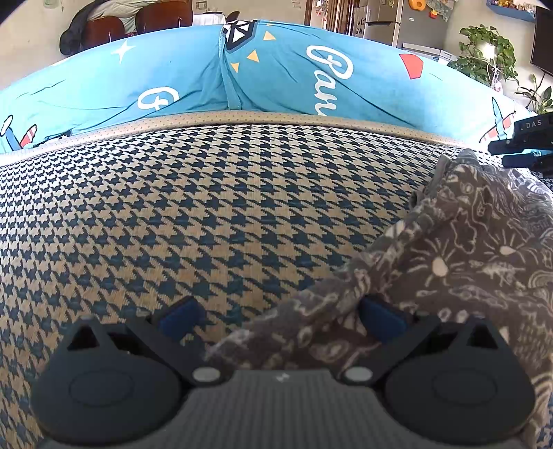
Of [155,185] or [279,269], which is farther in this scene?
[155,185]

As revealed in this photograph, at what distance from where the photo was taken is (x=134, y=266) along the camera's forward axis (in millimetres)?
172

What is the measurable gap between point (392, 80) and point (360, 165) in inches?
9.68

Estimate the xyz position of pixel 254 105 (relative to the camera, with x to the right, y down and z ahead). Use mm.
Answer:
(-46, -217, 379)

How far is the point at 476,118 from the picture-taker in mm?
423

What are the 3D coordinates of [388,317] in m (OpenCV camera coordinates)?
(0.047, 0.035, 0.104)

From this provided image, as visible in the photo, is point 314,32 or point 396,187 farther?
point 314,32

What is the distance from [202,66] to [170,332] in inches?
15.79

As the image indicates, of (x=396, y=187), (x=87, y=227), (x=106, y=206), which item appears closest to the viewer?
(x=87, y=227)

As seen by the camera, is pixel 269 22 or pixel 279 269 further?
pixel 269 22

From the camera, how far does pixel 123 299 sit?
151mm

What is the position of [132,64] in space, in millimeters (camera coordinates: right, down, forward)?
(-254, -296, 307)

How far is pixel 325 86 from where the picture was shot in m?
0.378

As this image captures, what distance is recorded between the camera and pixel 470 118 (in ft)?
1.381

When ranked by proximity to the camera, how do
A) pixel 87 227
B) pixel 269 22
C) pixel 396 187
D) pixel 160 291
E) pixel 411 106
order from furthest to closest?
pixel 411 106
pixel 269 22
pixel 396 187
pixel 87 227
pixel 160 291

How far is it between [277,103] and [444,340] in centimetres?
40.6

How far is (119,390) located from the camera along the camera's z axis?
0.046 m

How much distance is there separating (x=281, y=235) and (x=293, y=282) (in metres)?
0.045

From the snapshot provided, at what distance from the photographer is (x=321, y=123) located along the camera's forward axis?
378 millimetres

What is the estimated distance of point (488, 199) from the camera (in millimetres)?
179

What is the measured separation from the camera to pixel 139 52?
0.301m

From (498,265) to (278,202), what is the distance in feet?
0.668

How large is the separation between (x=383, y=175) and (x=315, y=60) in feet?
0.792
